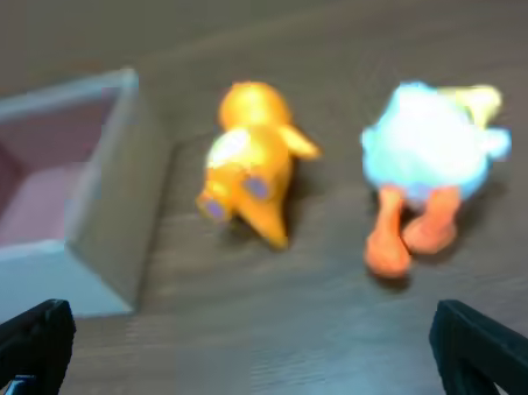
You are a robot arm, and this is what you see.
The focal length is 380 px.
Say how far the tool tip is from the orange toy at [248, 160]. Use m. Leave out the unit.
0.172
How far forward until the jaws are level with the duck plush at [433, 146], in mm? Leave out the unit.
147
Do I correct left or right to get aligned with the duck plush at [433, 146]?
right
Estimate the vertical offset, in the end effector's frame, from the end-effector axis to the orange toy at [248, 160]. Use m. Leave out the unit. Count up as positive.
-0.022
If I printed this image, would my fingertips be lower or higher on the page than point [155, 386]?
higher
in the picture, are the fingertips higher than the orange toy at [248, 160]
no
